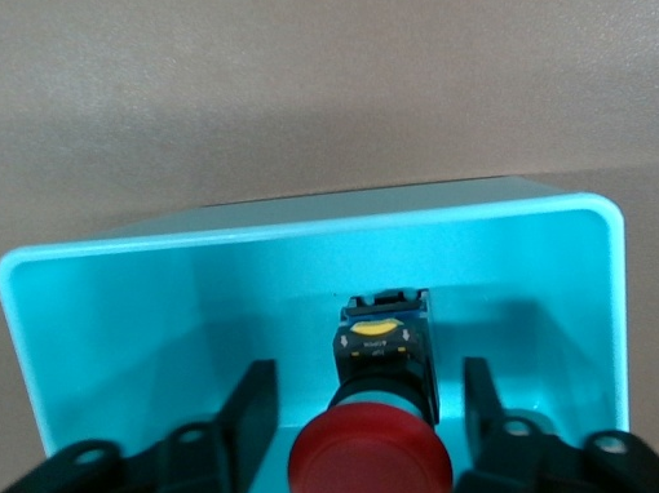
- Where in the image do you see the red-capped push-button, and how far from the camera (in inches)?
- x=371, y=462, 4 inches
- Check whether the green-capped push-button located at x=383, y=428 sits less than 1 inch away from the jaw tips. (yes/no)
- This photo doesn't show any green-capped push-button.
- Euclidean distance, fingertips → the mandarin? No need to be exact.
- The camera can't see the mandarin from here.
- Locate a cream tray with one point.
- No cream tray in view, so I can't say.
